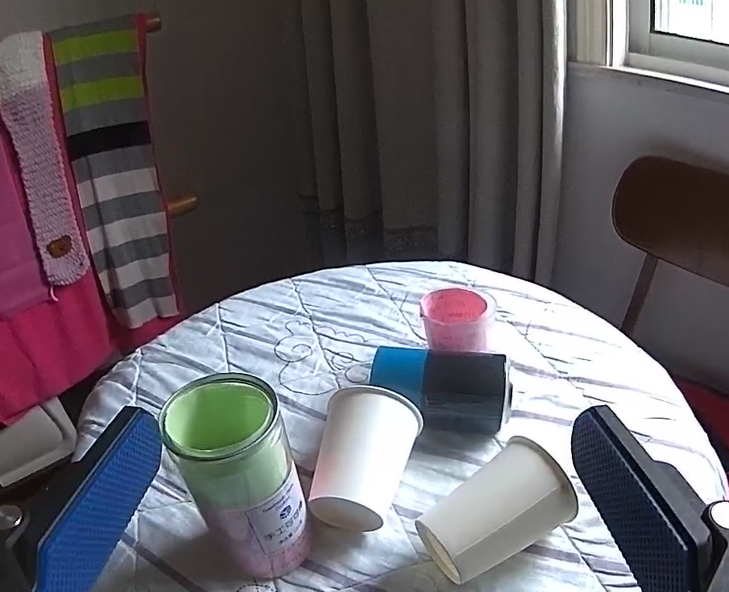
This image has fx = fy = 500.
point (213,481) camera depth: 23.5 centimetres
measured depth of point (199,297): 151.9 centimetres
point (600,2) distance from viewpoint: 74.0 centimetres
